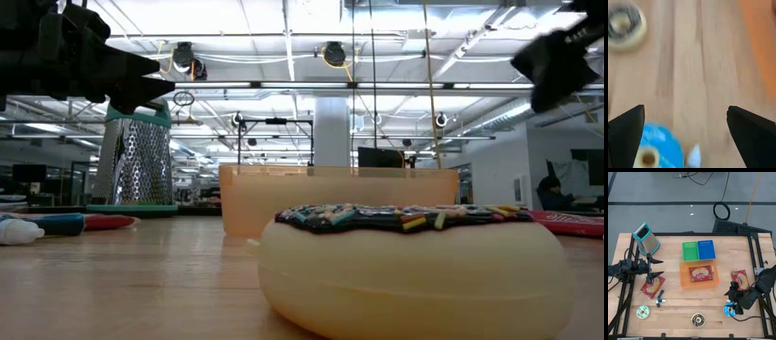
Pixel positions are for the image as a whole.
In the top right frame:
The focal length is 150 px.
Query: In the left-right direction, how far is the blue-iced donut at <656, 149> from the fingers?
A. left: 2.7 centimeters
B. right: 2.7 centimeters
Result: A
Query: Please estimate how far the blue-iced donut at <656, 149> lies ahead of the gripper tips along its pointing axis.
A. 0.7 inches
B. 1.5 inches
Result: B
